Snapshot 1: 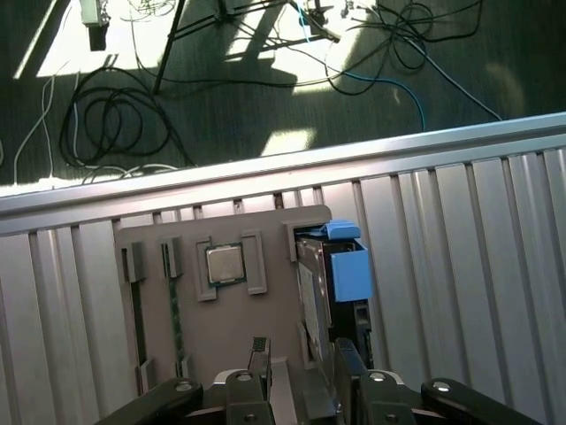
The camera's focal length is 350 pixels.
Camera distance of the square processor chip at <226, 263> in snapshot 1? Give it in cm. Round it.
33
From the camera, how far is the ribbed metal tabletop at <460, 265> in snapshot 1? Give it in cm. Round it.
36
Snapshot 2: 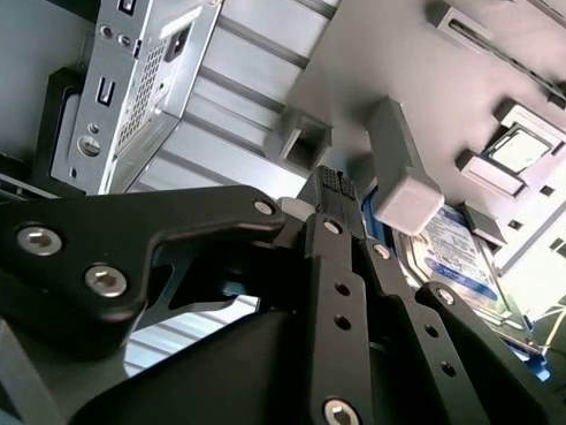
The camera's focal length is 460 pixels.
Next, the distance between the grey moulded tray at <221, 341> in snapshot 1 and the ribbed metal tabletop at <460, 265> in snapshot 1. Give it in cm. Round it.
25
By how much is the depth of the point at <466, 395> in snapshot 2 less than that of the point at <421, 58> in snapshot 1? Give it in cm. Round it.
114
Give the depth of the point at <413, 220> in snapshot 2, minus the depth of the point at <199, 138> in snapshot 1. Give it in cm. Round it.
-95
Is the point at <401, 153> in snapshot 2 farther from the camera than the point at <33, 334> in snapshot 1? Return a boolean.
False
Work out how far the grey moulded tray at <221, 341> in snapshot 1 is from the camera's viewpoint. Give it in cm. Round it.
33
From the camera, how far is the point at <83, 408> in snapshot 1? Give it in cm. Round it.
33
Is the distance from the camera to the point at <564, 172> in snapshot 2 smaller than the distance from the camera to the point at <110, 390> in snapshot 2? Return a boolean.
False
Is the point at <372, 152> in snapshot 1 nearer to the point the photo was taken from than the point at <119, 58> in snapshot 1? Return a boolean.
True
